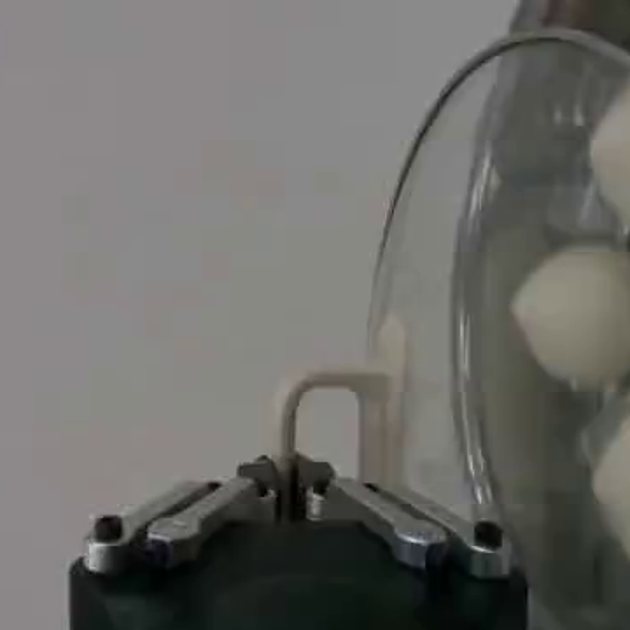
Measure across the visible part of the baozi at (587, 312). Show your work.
True span ≈ 7.3 cm
Opposite edges: (558, 253), (621, 380)
Span in the image = √((621 − 558)² + (380 − 253)²) = 142 px
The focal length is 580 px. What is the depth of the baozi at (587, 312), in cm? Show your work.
Depth = focal length × true span ÷ span in the image = 580 × 7.3 ÷ 142 = 29.8 cm
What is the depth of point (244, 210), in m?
0.535
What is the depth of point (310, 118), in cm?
52.4
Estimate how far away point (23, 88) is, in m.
0.527
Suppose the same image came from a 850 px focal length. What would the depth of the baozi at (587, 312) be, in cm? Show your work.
Depth = focal length × true span ÷ span in the image = 850 × 7.3 ÷ 142 = 43.7 cm
